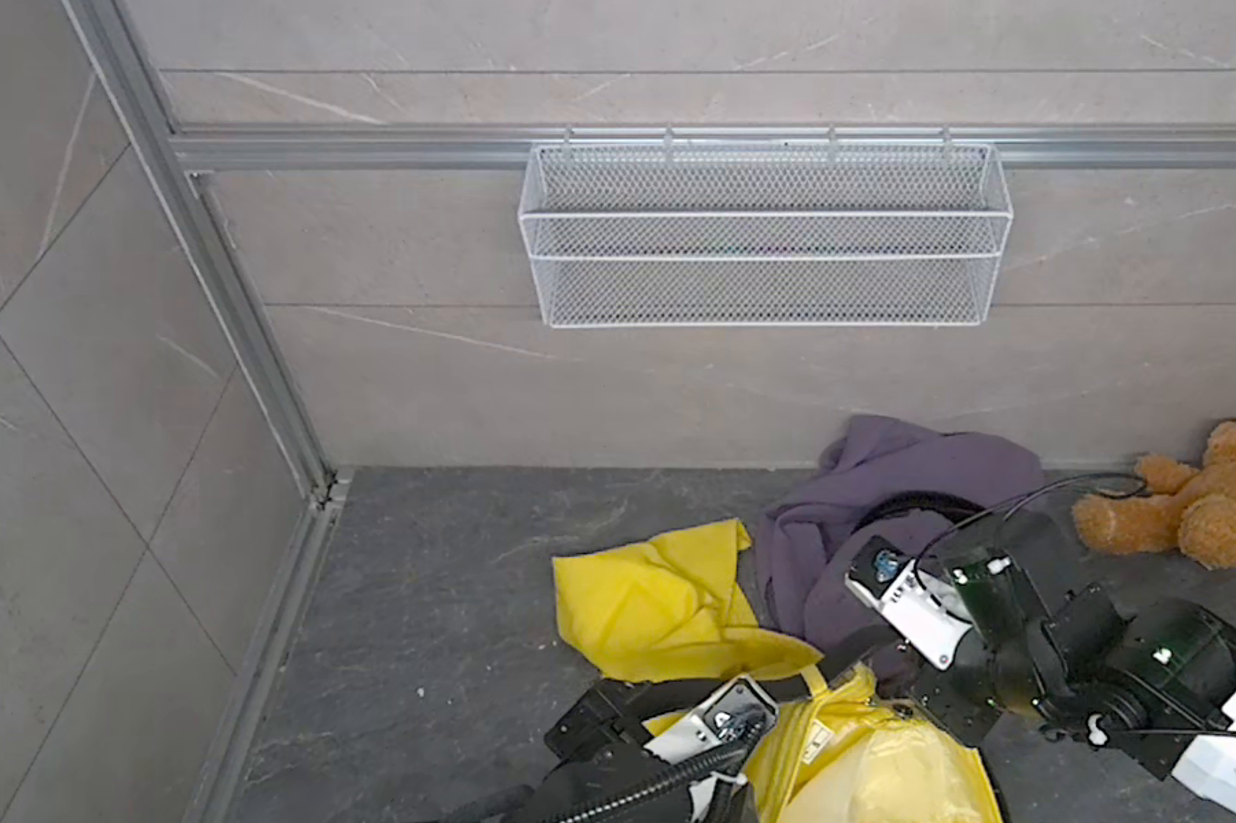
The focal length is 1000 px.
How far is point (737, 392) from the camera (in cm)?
117.6
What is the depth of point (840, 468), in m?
1.194
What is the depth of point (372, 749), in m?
0.995
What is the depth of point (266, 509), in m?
1.182
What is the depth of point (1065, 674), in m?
0.538
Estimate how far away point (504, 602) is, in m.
1.108
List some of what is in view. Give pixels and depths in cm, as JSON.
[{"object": "white wire mesh basket", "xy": [601, 248], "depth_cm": 95.4}]
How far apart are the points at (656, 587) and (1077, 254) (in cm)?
56.0
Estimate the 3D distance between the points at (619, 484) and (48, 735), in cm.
62.5
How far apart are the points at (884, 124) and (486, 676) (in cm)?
67.3
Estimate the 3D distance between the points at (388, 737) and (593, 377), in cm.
46.3
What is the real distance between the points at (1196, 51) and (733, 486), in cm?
64.2
